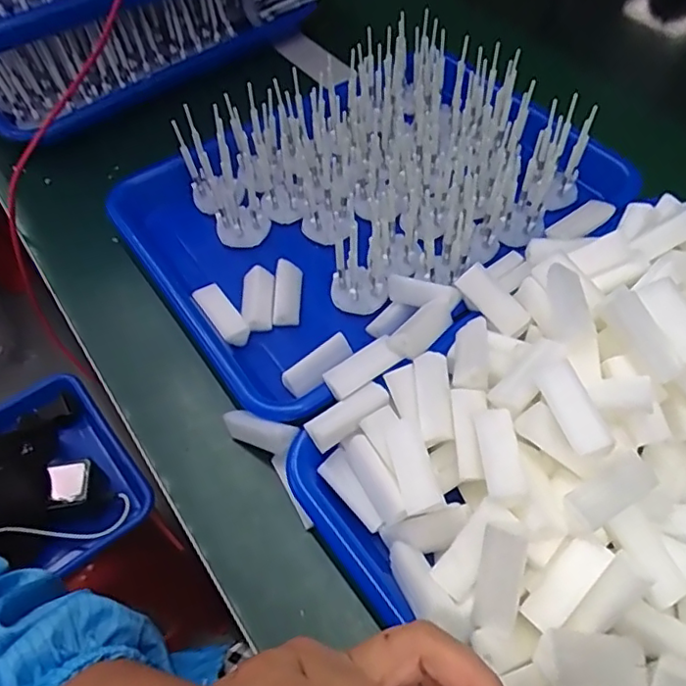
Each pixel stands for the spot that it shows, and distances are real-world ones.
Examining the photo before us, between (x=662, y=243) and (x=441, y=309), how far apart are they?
13.8cm

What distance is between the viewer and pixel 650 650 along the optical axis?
0.793ft

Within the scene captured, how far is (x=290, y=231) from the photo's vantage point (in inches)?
17.32

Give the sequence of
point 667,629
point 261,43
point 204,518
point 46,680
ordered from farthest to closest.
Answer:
point 261,43
point 204,518
point 46,680
point 667,629

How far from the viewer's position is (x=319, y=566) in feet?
1.004

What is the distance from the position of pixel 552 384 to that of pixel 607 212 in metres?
0.174

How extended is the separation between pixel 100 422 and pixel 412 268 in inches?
20.14

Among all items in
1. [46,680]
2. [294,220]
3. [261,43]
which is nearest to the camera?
[46,680]

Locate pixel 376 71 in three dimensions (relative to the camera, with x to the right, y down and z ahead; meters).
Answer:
(0.028, -0.221, 0.469)

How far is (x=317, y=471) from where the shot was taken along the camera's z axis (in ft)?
1.030

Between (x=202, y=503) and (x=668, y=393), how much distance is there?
25.8 centimetres

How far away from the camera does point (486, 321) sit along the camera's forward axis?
333 mm

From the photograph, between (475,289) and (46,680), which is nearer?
(46,680)

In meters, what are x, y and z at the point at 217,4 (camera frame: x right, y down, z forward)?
(-0.116, -0.312, 0.534)

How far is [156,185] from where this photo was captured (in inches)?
17.45

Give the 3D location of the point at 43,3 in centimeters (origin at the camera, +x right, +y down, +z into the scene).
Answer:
(-21.8, -24.8, 42.5)

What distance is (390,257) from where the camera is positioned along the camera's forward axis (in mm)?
398

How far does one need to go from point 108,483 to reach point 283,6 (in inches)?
21.73

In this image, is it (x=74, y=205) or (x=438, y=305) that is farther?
(x=74, y=205)

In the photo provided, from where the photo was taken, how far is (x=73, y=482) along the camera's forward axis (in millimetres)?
662

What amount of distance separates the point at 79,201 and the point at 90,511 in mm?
357

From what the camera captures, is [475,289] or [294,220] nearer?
[475,289]

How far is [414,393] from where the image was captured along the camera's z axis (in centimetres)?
30.6
